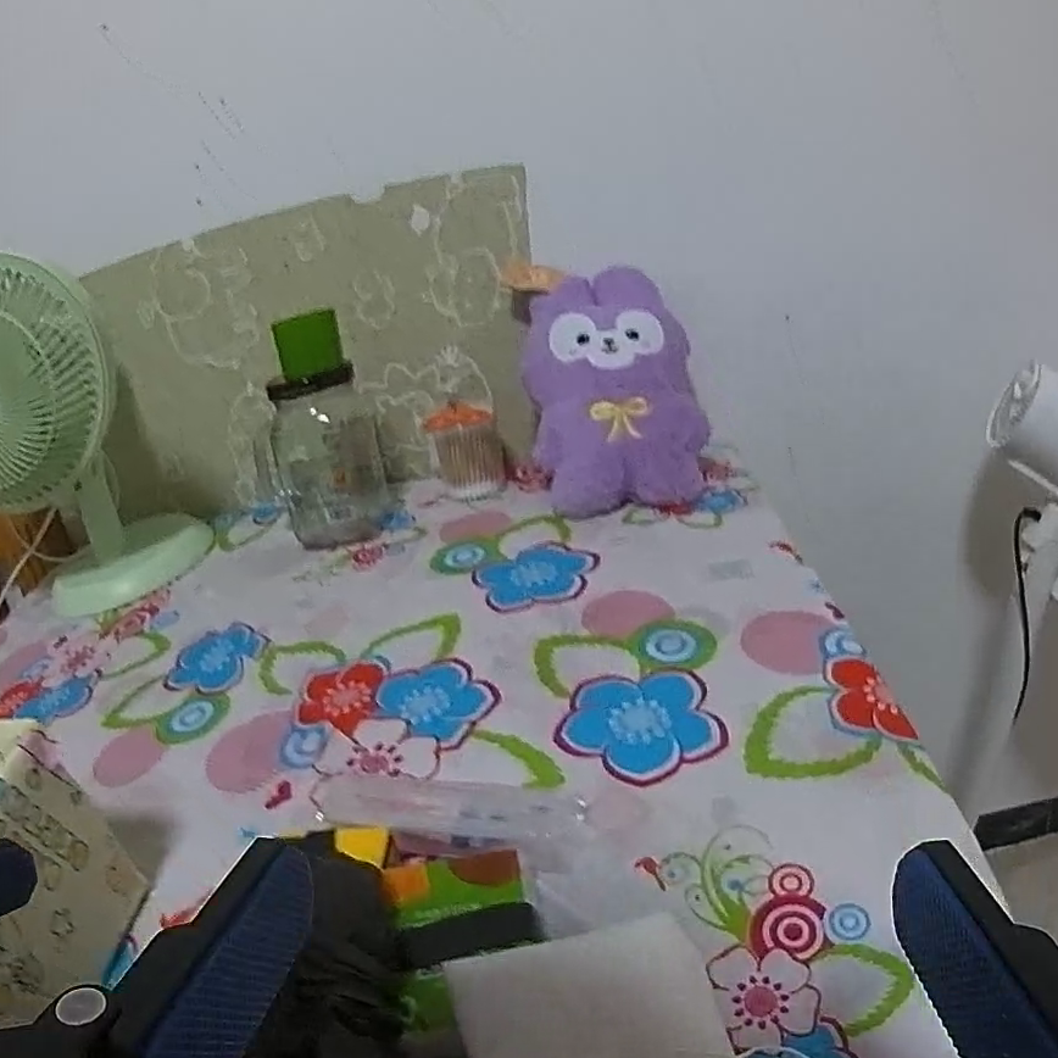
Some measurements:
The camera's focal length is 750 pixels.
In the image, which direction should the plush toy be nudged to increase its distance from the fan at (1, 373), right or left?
Right.
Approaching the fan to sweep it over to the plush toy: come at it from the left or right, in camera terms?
Left.
